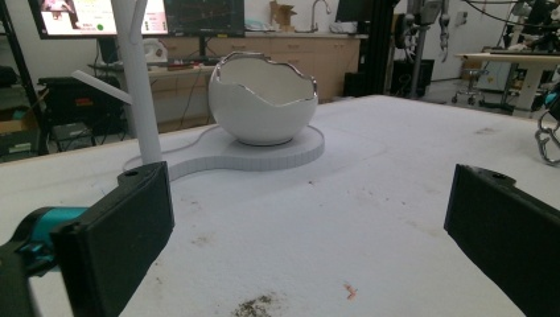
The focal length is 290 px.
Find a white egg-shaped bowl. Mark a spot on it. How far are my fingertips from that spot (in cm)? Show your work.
Where the fingertips would meet: pixel (304, 177), depth ≈ 11.4 cm
White egg-shaped bowl: pixel (268, 108), depth ≈ 30.6 cm
Forward = object depth − fingertip depth = 30.6 − 11.4 = 19.2 cm
Right of the fingertips ≈ -2.2 cm
Down from the fingertips ≈ -6.0 cm
Straight-line distance = √(forward² + right² + down²) = √(19.2² + (-2.2)² + (-6.0)²) = 20.2 cm
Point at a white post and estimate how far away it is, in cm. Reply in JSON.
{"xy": [131, 46], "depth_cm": 25.1}
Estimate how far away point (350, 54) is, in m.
3.290
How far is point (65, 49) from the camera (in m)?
2.270
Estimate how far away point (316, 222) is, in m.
0.229
